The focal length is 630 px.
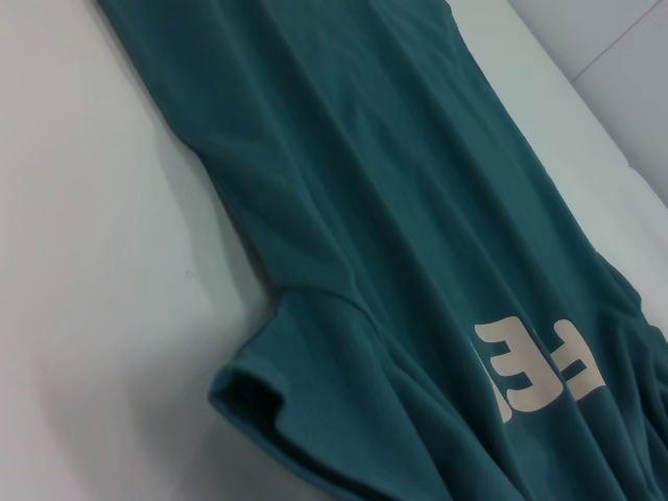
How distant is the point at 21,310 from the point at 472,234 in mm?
286

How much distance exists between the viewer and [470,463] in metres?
0.250

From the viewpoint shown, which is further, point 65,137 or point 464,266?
point 464,266

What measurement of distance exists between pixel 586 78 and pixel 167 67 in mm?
882

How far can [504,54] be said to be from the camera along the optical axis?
0.837m

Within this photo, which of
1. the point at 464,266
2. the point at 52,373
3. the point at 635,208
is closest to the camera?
the point at 52,373

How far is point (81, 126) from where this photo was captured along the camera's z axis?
0.848ft

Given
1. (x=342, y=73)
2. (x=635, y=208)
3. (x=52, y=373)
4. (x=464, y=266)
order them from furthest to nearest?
(x=635, y=208) > (x=342, y=73) > (x=464, y=266) > (x=52, y=373)

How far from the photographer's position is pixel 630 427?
0.386 metres

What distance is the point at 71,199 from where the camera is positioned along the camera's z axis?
23.2cm

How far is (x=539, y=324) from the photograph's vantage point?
0.395 m

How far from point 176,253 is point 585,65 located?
37.54 inches

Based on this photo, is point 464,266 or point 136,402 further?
point 464,266

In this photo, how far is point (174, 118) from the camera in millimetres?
292

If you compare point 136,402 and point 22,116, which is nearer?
point 136,402

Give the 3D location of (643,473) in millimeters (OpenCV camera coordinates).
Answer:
(178, 123, 361)

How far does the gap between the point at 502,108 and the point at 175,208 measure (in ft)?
1.549

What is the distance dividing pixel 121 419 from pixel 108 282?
0.166 feet

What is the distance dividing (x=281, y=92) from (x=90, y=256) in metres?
0.187

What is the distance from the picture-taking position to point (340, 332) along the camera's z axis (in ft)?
0.822

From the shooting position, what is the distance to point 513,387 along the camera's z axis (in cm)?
33.6

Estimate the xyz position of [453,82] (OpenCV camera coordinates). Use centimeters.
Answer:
(11.9, -16.2, 60.2)

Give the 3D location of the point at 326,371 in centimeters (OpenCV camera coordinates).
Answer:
(0.0, 4.4, 24.0)
